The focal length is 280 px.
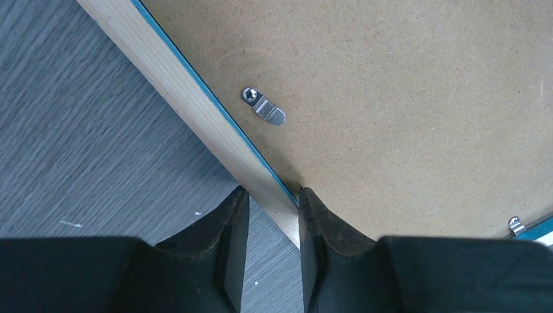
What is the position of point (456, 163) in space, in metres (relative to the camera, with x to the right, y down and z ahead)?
(0.106, 0.003, 0.164)

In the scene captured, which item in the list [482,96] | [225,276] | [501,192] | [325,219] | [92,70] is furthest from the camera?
[501,192]

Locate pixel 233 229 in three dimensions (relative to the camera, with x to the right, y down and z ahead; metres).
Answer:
(-0.014, 0.022, 0.088)

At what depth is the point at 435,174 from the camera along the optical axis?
0.166 meters

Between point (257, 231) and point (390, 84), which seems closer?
point (390, 84)

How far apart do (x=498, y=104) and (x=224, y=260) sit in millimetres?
162

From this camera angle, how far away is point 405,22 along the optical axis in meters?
0.123

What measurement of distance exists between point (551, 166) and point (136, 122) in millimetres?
245

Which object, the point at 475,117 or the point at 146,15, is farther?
the point at 475,117

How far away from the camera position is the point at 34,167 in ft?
0.440

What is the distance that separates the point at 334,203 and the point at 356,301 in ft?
0.404

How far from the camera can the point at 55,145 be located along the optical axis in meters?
0.131

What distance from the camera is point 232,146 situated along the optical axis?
0.433ft

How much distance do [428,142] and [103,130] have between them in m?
0.166

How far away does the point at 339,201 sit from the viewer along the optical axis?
0.167 metres

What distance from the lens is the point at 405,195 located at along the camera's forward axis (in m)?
0.171

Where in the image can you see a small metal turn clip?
(265,107)

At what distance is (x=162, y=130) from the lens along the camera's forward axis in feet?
0.444
